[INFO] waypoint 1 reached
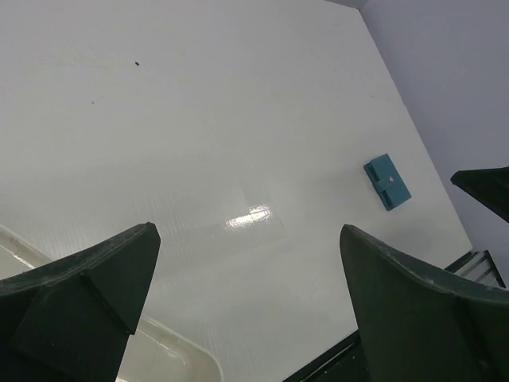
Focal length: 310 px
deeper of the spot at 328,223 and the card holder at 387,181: The card holder at 387,181.
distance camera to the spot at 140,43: 45.1 centimeters.
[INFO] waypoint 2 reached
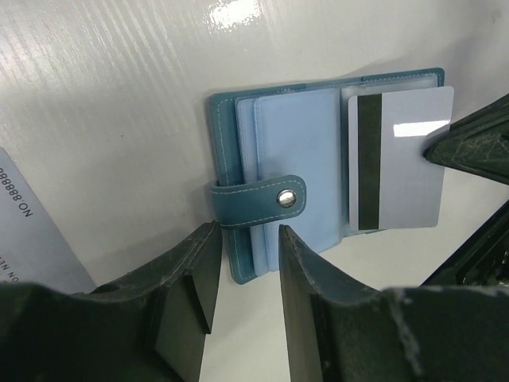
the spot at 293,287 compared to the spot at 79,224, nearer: The spot at 293,287.
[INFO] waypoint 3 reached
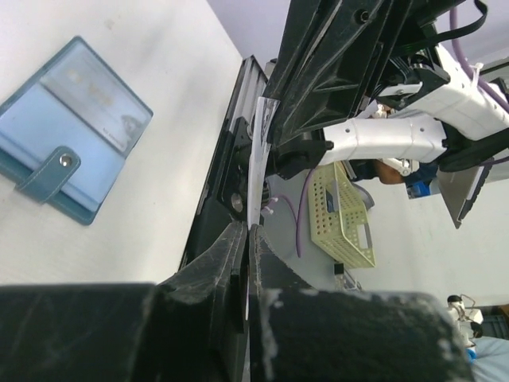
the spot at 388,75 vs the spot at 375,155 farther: The spot at 375,155.
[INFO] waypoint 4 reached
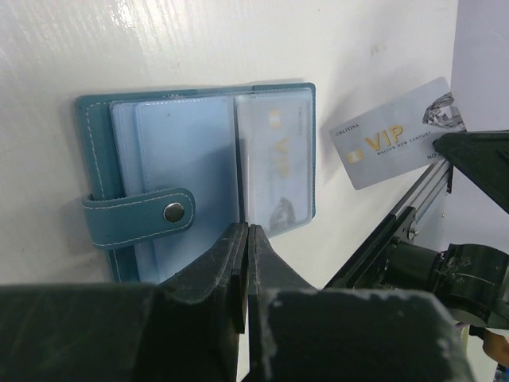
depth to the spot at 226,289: 7.3 centimeters.
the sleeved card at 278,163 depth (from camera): 20.4 centimeters.
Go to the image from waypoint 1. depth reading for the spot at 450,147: 79.5 centimeters.
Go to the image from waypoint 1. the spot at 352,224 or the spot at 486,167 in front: The spot at 352,224.
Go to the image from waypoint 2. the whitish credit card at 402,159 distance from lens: 18.1 centimeters.
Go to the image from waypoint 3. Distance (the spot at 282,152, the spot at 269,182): 17.2 centimeters.
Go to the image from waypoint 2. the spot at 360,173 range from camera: 18.8 centimeters.
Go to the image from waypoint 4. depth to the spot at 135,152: 13.5 centimeters.
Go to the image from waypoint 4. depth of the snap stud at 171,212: 13.5 centimeters.
